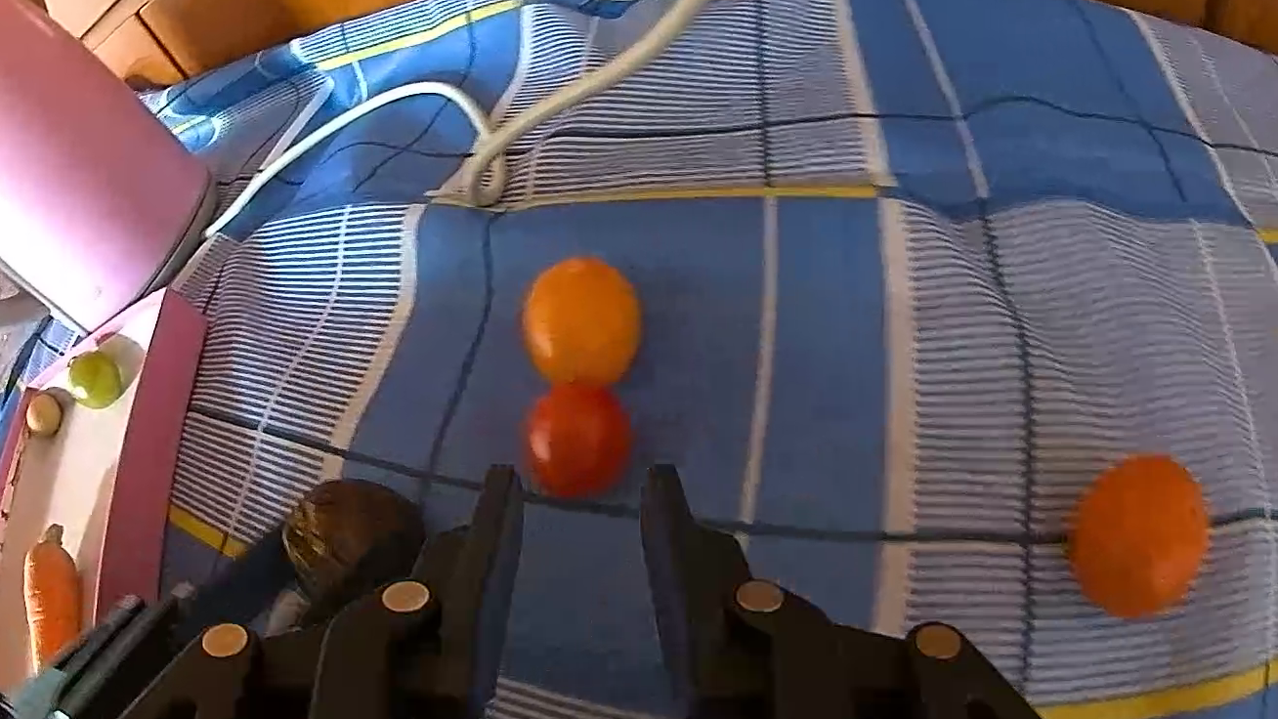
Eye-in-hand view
| depth of the tomato near (578, 431) | 6 inches |
| the tomato near (578, 431) width | 1 inch |
